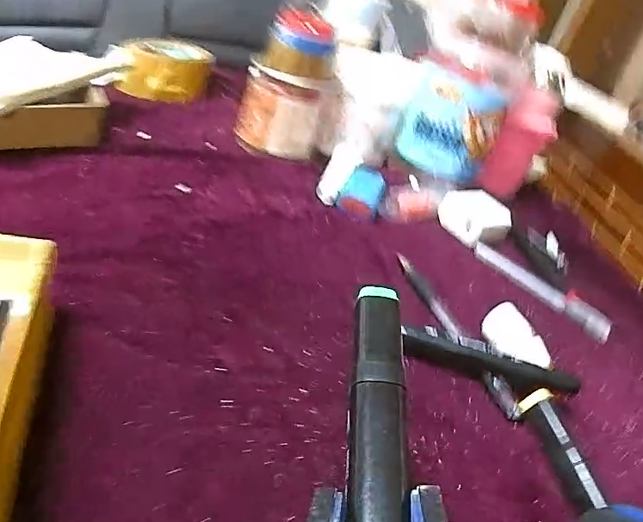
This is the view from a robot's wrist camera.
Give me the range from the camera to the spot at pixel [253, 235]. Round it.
Maybe 38 centimetres.
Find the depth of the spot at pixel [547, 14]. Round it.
Roughly 152 centimetres.
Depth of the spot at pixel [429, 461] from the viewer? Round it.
Roughly 25 centimetres.
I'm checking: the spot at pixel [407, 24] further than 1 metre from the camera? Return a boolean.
True
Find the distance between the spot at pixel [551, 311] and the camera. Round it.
Around 43 centimetres.
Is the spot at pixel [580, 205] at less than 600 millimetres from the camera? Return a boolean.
False
